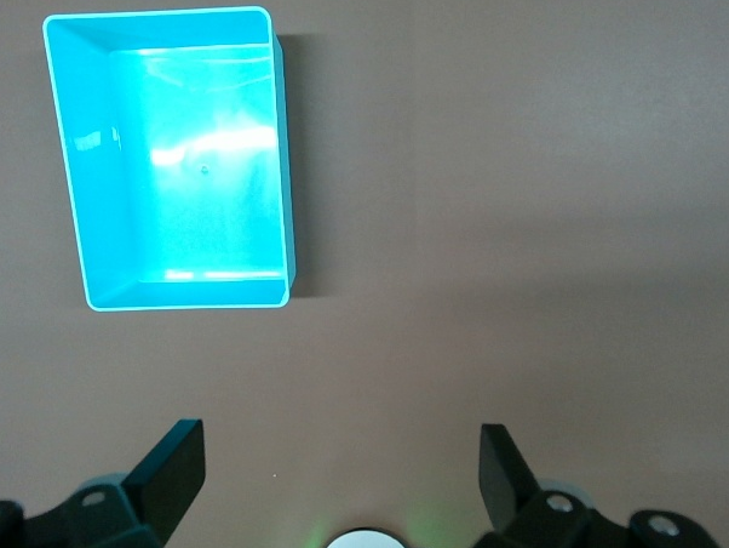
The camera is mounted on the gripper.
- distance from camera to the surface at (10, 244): 645 millimeters.
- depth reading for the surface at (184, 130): 609 millimeters.
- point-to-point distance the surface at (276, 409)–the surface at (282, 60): 474 millimeters.
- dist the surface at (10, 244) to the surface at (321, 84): 478 millimeters.
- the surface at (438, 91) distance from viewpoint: 587 millimeters.
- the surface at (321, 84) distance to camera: 589 millimeters.
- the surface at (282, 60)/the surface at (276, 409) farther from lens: The surface at (276, 409).
